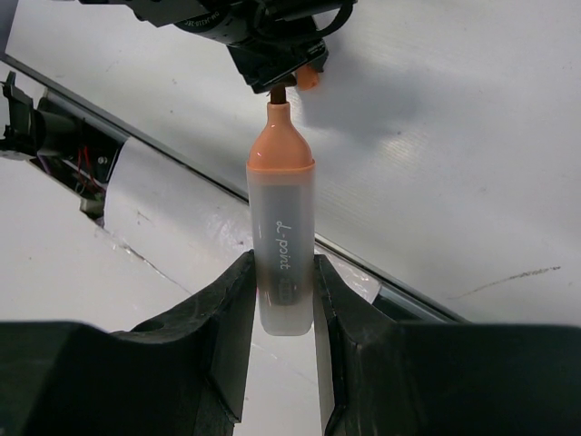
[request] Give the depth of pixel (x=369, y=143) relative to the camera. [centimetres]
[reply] The camera is 38 centimetres from pixel (x=369, y=143).
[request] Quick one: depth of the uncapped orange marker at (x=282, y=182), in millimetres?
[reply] The camera is 119 millimetres from the uncapped orange marker at (x=282, y=182).
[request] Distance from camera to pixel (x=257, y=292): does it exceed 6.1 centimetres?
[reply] Yes.
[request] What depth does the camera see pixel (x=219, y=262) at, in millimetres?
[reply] Looks like 455 millimetres.
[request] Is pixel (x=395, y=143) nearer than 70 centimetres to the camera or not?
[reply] Yes.
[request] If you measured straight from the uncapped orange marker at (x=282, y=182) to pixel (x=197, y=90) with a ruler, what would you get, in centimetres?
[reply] My estimate is 40 centimetres.
